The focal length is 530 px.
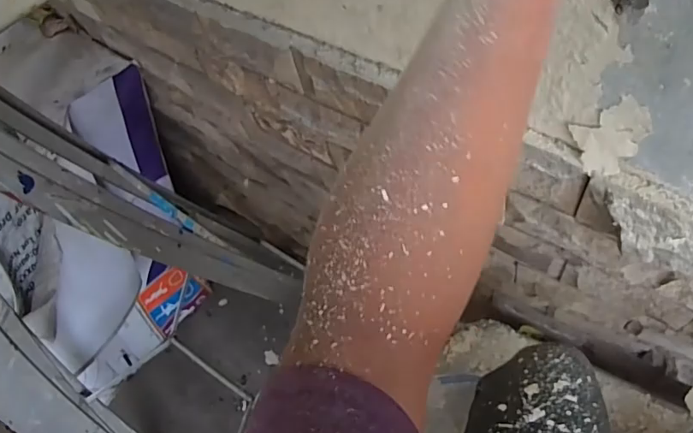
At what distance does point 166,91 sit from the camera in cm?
119.1

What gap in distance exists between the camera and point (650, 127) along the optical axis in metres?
0.404

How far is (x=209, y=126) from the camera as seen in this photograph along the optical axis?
1.193m

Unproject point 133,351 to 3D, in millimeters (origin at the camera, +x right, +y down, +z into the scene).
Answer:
(-705, 411, 1543)

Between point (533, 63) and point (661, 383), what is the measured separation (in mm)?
988

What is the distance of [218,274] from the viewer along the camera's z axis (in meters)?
0.666

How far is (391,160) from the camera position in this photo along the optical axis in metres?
0.225

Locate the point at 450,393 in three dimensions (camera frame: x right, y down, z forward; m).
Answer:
(0.134, 0.249, 0.706)

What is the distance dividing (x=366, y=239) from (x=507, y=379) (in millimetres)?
440

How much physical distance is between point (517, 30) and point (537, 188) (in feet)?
1.268

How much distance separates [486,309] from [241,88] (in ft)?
2.067

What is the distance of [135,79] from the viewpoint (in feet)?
3.948

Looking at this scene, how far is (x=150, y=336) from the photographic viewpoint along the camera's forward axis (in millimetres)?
1637

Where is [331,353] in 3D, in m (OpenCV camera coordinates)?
(-0.009, 0.061, 0.235)

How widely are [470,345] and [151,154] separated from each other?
0.964 metres

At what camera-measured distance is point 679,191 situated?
0.446 metres

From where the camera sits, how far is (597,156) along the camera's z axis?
0.473 metres

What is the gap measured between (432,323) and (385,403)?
0.046 meters
